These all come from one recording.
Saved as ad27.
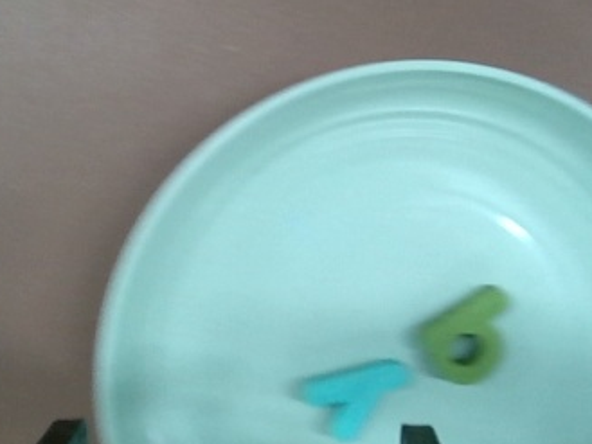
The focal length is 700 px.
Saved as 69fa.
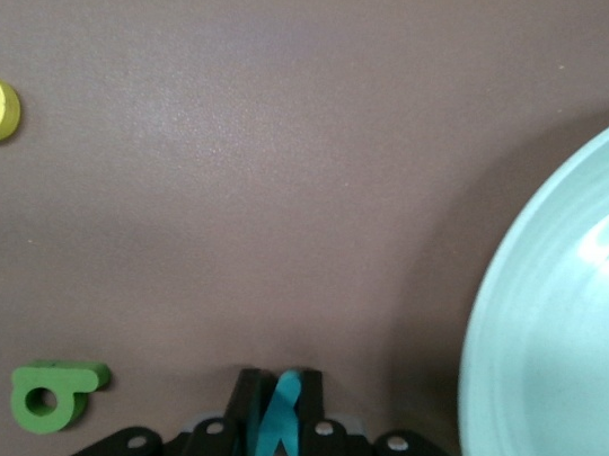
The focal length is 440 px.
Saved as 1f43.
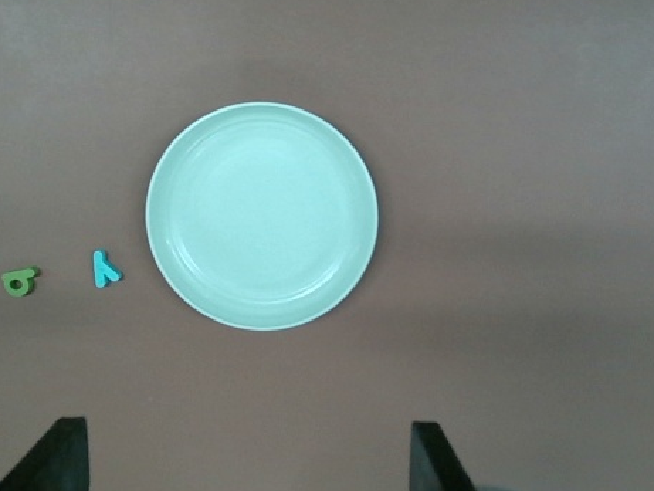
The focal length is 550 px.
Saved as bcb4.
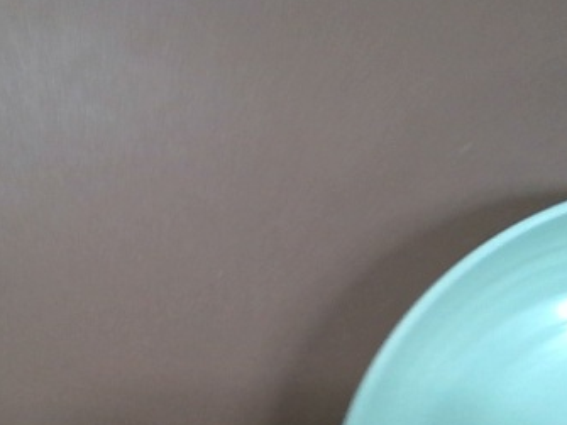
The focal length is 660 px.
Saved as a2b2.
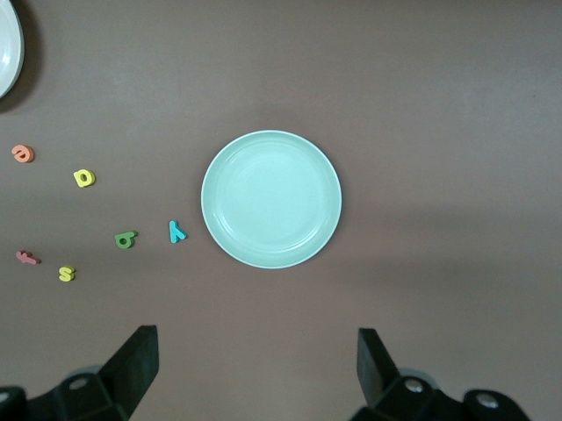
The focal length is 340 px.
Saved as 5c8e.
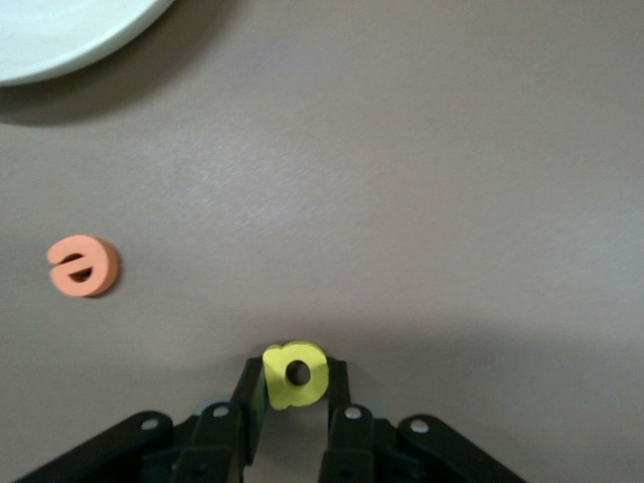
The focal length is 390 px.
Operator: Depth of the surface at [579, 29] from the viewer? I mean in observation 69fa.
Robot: 0.155 m.
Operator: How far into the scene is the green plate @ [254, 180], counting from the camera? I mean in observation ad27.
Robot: 0.224 m.
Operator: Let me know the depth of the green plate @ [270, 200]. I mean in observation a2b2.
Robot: 0.499 m.
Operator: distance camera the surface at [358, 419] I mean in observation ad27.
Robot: 0.234 m.
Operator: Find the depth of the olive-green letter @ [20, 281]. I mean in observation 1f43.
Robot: 0.498 m.
